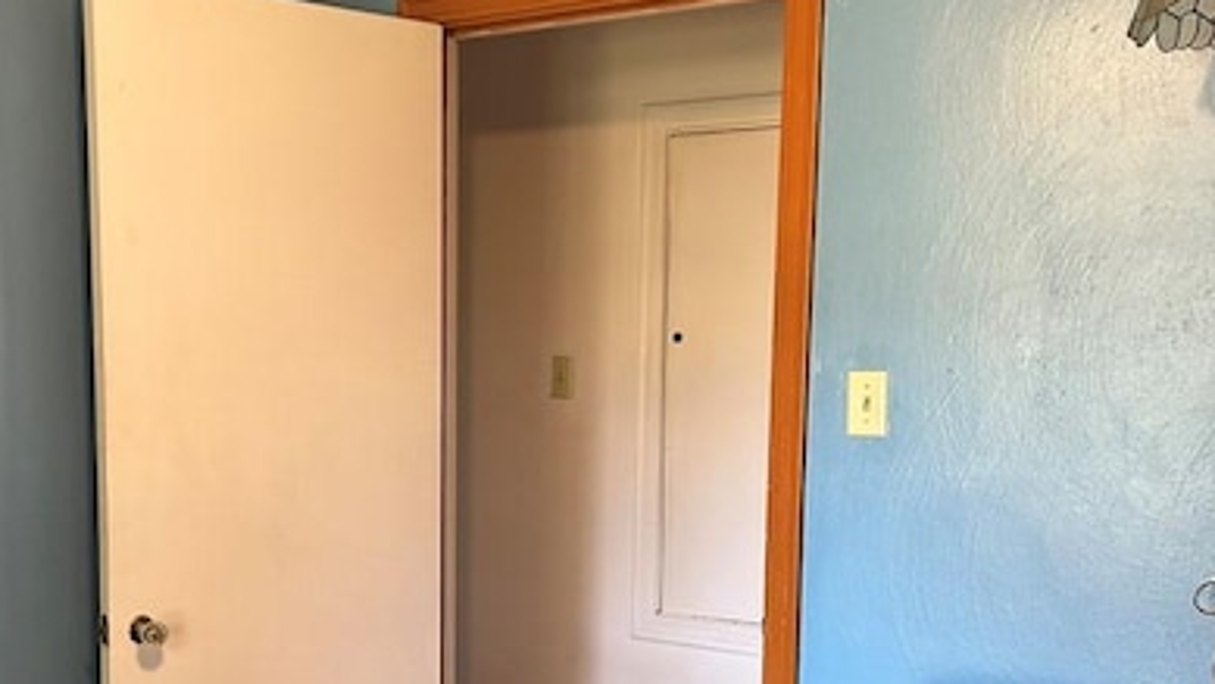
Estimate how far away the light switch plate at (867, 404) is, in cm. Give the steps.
Edge pixels: (867, 369), (867, 439)
Real size ~ 11.4 cm
Size in pixels = 439 - 369 = 70 px
Focal length ~ 1460 px
Distance from the camera = focal length * real size / size in pixels = 1460 * 11.4 / 70 = 237.8 cm
